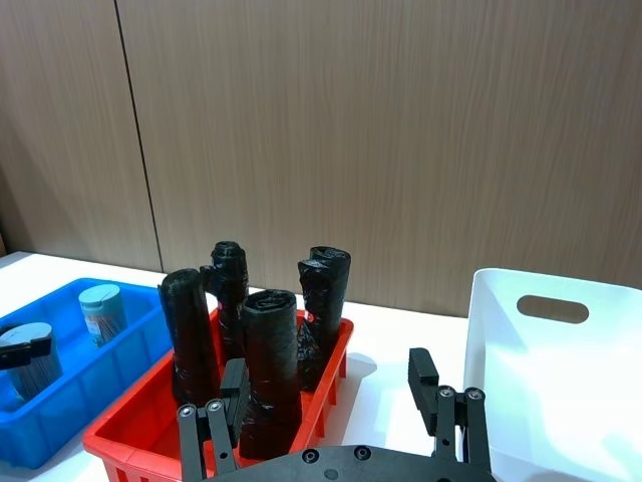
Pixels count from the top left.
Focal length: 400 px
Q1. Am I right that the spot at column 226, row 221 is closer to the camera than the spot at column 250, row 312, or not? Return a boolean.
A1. False

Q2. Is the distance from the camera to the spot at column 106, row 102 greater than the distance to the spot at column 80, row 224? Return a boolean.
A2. False

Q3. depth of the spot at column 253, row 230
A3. 67.0 cm.

